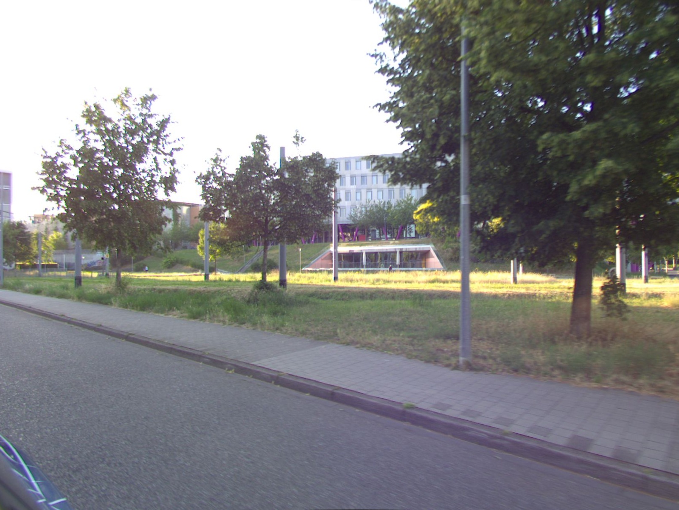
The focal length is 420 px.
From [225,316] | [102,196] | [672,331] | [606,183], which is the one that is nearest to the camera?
[606,183]

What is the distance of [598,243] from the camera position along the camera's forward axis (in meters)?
6.25

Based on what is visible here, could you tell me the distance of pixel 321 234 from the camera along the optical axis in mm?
15499

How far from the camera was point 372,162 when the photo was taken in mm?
6865

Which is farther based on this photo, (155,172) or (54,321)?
(155,172)

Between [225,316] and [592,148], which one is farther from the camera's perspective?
[225,316]

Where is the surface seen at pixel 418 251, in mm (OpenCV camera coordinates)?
(14110, -628, 74998)

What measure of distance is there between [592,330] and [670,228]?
199 centimetres

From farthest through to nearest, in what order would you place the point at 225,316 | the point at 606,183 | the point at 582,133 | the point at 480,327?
the point at 225,316 > the point at 480,327 > the point at 606,183 > the point at 582,133

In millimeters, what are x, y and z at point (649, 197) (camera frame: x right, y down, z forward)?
(4565, -820, 6022)

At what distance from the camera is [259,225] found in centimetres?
1484

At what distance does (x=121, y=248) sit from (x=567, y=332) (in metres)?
16.3

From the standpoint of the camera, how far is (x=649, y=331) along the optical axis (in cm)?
646

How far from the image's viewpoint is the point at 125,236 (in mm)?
17544

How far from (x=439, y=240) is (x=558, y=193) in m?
70.7

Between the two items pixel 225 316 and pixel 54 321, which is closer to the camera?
pixel 225 316

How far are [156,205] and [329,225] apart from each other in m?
7.04

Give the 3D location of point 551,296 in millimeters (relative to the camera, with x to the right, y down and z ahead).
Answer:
(8844, 1684, 17227)

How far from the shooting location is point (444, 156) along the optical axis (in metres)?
6.53

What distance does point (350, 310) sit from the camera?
12693 millimetres

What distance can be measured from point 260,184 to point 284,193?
33.2 inches

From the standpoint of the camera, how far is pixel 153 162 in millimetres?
19706

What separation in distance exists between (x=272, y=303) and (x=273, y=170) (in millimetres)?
4349
